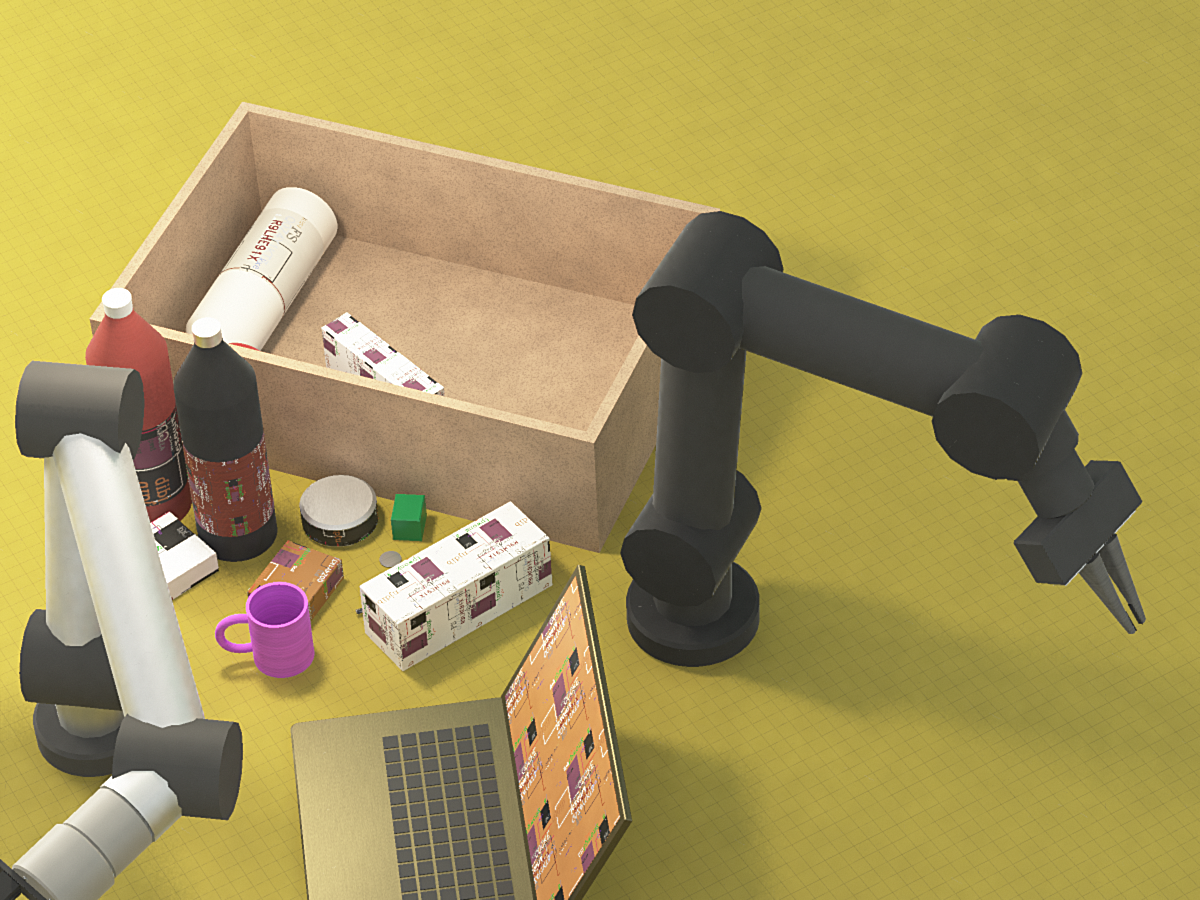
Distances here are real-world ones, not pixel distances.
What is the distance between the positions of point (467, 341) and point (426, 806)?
70.5 cm

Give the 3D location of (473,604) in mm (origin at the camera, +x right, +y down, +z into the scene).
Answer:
(-135, 165, 3756)

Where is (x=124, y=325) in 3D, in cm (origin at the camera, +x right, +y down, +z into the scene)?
(-50.3, -13.2, 372.4)

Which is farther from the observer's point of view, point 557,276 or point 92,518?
point 557,276

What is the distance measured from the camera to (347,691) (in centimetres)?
372.8

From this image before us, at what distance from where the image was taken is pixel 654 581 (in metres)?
3.67

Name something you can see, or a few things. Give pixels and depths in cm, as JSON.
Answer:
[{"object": "mug", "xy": [274, 630], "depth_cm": 369.1}, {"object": "can", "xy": [339, 511], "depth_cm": 386.8}]

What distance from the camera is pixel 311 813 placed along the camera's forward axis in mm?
3596

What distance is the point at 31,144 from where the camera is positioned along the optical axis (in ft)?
14.40

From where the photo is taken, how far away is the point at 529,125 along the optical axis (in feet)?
14.38

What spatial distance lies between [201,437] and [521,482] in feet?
1.16

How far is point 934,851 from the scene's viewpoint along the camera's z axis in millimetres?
3549

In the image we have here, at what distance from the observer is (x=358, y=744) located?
365.9cm

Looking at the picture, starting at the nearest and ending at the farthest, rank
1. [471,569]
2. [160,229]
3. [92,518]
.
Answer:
[92,518], [471,569], [160,229]

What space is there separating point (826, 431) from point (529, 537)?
40.8 centimetres

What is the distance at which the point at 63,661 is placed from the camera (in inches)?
140.61

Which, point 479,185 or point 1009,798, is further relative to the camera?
point 479,185

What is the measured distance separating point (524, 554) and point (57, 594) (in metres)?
0.51
